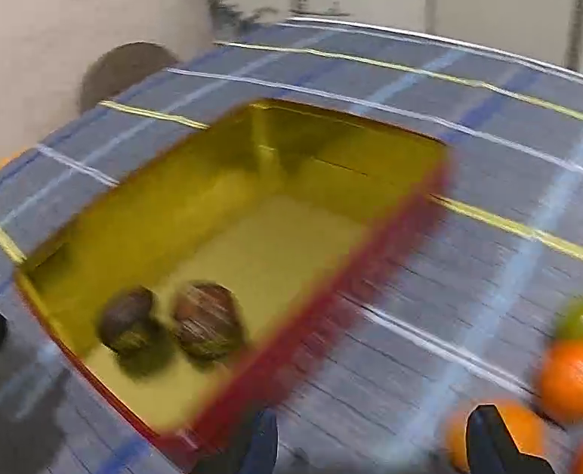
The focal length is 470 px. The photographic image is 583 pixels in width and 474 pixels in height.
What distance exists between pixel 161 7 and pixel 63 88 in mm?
494

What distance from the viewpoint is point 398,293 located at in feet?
0.834

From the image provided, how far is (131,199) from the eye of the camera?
0.313 m

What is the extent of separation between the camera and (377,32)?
2.113 ft

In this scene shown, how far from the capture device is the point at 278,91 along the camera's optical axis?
1.645 feet

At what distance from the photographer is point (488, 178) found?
326mm

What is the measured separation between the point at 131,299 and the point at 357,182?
18.1 centimetres

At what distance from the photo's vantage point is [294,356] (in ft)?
0.681

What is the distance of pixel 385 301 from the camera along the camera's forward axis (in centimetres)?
25.1

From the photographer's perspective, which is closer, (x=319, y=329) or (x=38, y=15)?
(x=319, y=329)

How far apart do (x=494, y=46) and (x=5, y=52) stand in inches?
60.57

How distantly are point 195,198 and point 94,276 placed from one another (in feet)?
0.325

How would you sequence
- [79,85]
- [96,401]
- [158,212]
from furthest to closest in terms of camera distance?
[79,85] → [158,212] → [96,401]

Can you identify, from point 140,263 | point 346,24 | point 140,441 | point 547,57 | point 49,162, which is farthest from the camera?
point 547,57

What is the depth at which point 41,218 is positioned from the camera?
0.390 metres

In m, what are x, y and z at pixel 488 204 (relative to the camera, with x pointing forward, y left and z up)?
(0.303, -0.136, 0.025)

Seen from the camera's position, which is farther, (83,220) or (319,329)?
(83,220)

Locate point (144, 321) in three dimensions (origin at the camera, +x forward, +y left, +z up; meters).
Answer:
(0.241, 0.081, -0.043)

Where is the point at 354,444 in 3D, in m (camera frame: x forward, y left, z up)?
(0.191, -0.026, -0.092)

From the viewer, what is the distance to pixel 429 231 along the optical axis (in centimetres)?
28.1

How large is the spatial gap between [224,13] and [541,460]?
1.920 meters

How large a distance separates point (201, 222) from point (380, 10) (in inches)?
45.35

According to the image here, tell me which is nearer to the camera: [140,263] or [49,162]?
[140,263]
